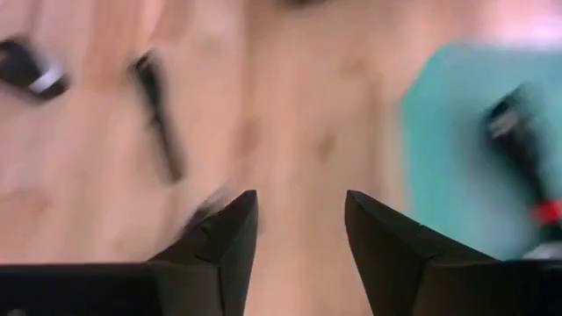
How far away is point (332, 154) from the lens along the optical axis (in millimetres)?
237

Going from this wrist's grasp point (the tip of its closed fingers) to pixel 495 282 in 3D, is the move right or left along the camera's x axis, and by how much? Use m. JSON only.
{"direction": "right", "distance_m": 0.023}

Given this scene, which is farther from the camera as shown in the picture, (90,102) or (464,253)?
(90,102)

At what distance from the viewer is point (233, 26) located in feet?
0.832

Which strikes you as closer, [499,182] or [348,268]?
[348,268]

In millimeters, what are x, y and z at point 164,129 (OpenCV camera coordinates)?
(-93, -22, 233)

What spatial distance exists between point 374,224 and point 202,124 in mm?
184

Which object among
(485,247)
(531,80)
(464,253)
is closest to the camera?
(464,253)

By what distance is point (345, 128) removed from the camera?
0.792 feet

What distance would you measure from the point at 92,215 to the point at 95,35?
0.153 meters

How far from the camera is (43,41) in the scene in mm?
242

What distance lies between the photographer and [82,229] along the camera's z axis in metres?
0.217

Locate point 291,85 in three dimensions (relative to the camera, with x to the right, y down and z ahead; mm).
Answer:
(10, -61, 246)

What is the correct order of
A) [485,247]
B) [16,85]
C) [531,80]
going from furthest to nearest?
[531,80]
[485,247]
[16,85]

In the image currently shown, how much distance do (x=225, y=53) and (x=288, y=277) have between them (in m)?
0.192

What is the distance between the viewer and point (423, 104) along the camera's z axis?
0.815 ft

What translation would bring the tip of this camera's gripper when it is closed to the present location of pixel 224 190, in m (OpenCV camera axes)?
(-0.054, 0.009, 0.118)

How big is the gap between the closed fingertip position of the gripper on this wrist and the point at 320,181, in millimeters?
125

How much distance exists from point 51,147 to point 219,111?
0.450 feet

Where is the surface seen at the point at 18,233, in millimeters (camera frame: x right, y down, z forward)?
(-198, 58, 215)

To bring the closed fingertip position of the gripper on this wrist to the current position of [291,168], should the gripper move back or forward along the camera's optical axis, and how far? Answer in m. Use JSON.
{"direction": "forward", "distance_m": 0.124}

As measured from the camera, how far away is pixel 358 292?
217 millimetres

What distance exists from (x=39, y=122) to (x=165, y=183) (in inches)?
4.57

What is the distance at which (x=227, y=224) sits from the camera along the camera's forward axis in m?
0.076

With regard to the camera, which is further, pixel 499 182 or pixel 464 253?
pixel 499 182

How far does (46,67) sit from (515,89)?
368 mm

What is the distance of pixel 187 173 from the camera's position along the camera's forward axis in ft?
0.749
